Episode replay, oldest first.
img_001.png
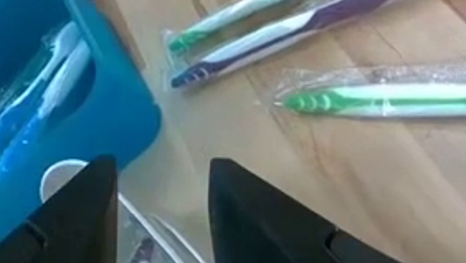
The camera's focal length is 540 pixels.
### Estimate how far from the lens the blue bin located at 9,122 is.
around 29.8 cm

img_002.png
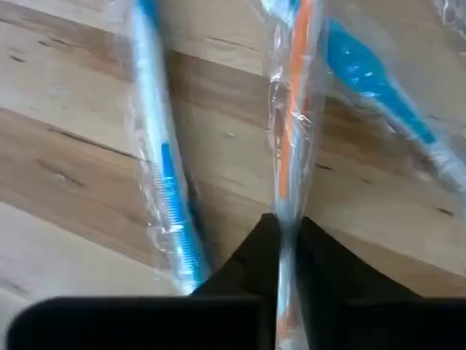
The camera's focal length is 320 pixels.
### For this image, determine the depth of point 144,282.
around 14.3 cm

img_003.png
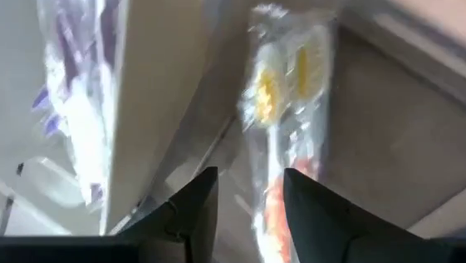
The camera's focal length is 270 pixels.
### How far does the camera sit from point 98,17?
around 15.0 cm

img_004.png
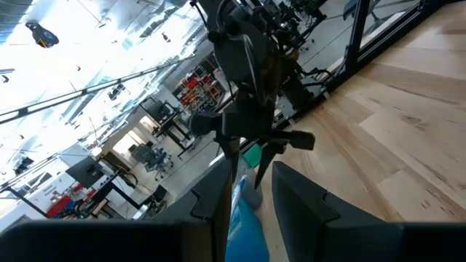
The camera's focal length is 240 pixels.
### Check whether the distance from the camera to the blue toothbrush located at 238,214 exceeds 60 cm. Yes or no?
no

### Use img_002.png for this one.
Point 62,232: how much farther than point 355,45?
around 5.4 cm

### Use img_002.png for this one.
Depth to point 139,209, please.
around 13.8 cm

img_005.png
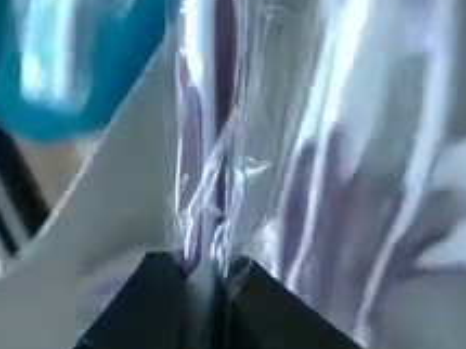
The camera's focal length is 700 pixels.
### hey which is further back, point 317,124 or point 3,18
point 3,18

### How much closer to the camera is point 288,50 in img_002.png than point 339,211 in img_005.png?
8.5 cm

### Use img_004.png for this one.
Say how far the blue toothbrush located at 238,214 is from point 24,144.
around 501.3 cm

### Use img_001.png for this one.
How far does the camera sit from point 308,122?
around 26.1 cm

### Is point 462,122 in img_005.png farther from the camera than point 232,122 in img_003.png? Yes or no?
yes

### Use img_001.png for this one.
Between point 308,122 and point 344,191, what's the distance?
around 3.6 cm

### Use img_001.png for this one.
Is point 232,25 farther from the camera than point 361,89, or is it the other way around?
point 232,25

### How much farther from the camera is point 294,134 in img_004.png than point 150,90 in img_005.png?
12.2 cm

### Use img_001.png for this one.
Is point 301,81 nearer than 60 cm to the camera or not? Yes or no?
yes

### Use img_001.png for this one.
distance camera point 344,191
around 24.4 cm

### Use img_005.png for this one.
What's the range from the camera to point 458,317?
around 21.6 cm

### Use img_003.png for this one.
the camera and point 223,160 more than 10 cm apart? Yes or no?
yes

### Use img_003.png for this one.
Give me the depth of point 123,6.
around 9.2 cm

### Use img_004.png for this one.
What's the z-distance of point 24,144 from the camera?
around 392.0 cm

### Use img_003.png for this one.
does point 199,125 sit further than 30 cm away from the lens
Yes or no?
no

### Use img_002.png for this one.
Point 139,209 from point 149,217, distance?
around 0.6 cm

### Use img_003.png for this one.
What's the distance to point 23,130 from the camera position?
around 20.4 cm

